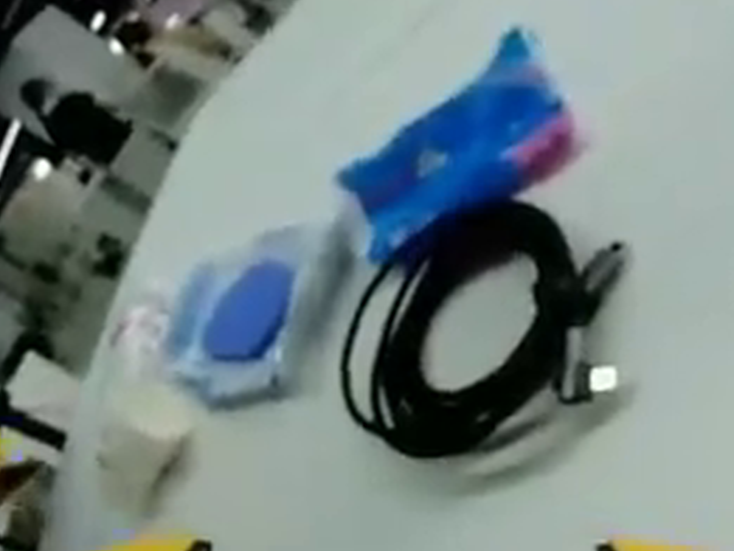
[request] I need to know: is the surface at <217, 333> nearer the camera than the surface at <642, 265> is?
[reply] No.
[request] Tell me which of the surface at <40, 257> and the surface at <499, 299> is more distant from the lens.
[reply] The surface at <40, 257>.
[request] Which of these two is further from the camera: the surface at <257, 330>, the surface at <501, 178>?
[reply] The surface at <257, 330>.
